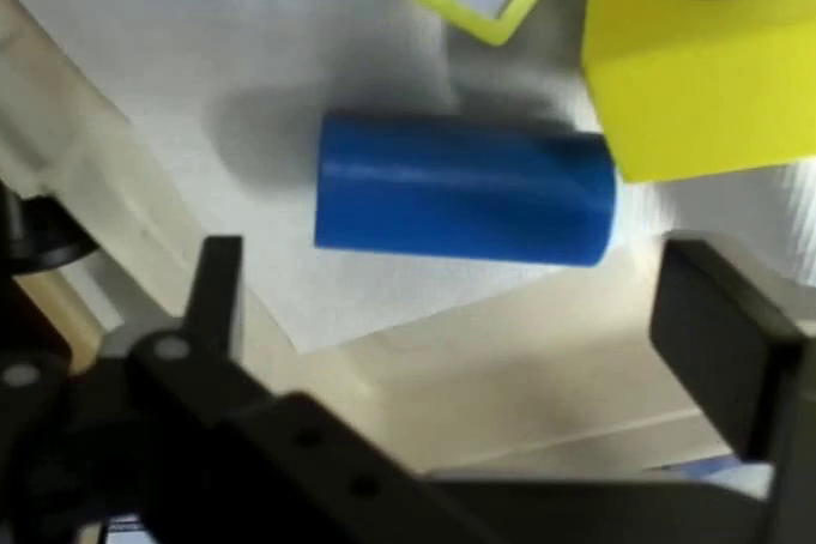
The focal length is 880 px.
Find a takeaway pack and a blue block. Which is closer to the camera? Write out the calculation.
Takeaway pack: at (530, 380), depth ~ 25.0 cm
Blue block: at (464, 191), depth ~ 18.2 cm
Compare the depths: 18.2 < 25.0
Closer to the camera: blue block
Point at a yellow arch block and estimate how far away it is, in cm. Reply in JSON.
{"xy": [811, 64], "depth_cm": 14.0}
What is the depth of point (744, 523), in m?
0.088
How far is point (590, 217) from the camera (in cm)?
18.1
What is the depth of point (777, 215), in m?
0.180
